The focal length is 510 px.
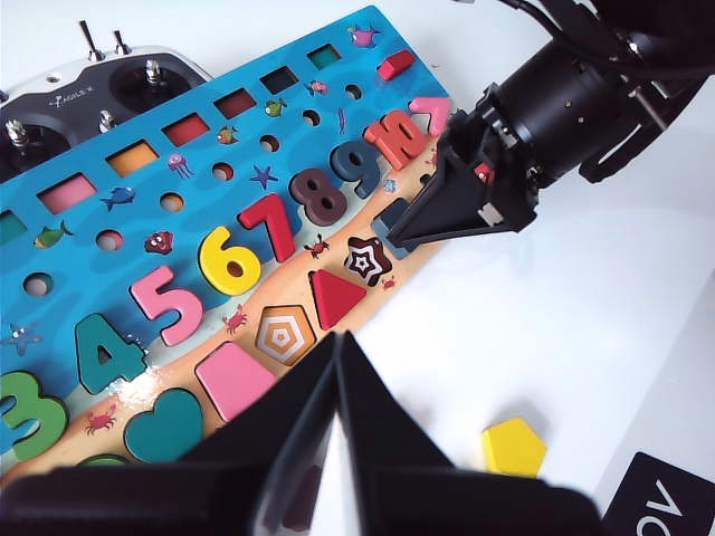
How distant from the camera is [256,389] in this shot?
0.290m

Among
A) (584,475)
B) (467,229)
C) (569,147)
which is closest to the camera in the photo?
(569,147)

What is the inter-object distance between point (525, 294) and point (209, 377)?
0.231 m

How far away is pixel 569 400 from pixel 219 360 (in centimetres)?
23.5

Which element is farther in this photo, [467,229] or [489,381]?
[489,381]

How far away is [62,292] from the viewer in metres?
0.271

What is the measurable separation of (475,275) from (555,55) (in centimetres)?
17.5

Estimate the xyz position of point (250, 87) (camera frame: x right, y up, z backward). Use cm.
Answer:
(-8.0, 12.6, -35.2)

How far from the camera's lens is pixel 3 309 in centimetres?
25.9

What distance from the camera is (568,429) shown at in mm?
343

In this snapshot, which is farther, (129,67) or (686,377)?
(686,377)

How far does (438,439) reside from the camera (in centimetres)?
30.9

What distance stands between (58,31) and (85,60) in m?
0.146

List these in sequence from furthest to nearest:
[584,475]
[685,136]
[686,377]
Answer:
[685,136], [686,377], [584,475]

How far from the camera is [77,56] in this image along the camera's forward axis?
1.430ft

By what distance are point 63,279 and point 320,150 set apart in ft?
0.593

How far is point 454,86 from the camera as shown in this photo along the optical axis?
19.21 inches

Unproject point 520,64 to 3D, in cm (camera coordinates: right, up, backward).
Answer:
(15.9, 21.3, -53.0)

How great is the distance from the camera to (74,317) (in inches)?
10.60

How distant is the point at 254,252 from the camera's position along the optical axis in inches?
12.55

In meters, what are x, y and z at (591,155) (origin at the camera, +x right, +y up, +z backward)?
(0.112, 0.057, -0.255)

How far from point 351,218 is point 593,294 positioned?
7.87 inches
